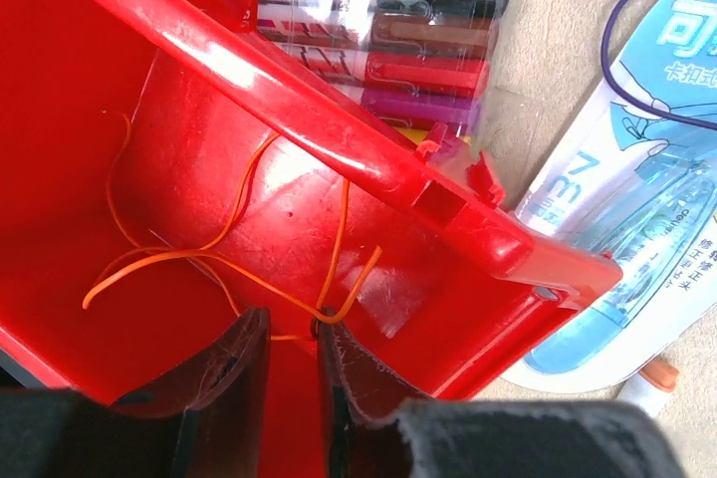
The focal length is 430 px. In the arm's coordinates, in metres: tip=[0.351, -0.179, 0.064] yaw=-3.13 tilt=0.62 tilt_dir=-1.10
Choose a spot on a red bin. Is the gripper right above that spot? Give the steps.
Red bin: pixel (335, 139)
Spot straight below the gripper: (320, 282)
Offset right in the image ≈ 0.027 m
Offset up in the image ≈ 0.062 m
Image right, in the arm's axes = (cos(yaw), sin(yaw)) = (cos(-3.13), sin(-3.13)) = (-1.000, -0.012)
Image up, in the arm's axes = (-sin(yaw), cos(yaw)) = (0.012, -1.000)
Move = offset right * image right + offset up * image up = 0.027 * (-1.000, -0.012) + 0.062 * (0.012, -1.000) = (-0.026, -0.062) m
Goal = tip + move = (0.351, -0.179) + (-0.026, -0.062) = (0.325, -0.241) m
Distance to move = sqrt((-0.026)^2 + (-0.062)^2) = 0.067 m
Lined up (within 0.02 m)? 0.067 >= 0.02, so no
